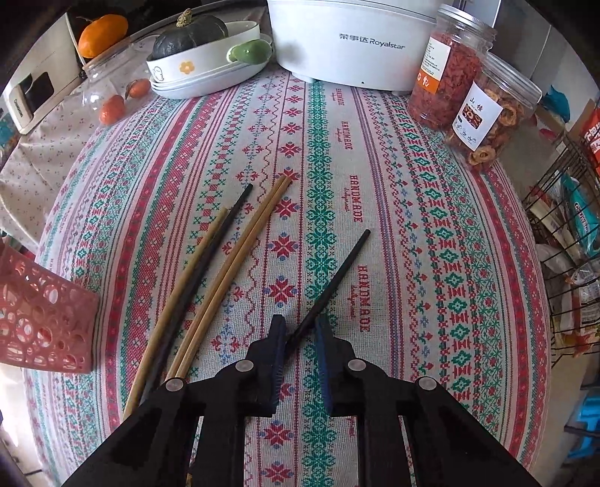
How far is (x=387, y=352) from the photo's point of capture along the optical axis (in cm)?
11.8

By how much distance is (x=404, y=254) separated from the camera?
0.139 meters

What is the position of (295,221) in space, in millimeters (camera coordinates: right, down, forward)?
(-4, -27, 147)

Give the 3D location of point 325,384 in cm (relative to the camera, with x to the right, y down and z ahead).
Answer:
(0.9, 4.3, 7.4)

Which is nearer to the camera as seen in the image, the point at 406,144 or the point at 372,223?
the point at 372,223

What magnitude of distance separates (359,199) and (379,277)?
0.187 ft

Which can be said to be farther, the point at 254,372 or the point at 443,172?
the point at 443,172

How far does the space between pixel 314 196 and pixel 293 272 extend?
55 mm

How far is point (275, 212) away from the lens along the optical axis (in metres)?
0.151

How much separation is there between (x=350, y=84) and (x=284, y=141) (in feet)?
0.377

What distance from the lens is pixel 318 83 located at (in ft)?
0.700

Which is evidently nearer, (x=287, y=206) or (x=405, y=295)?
(x=405, y=295)

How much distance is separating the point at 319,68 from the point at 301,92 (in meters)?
0.035

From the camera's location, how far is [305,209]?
150 mm

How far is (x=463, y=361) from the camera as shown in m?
0.112

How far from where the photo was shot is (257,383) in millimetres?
72

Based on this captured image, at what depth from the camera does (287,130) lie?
17.8 centimetres

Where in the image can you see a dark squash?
(191, 39)
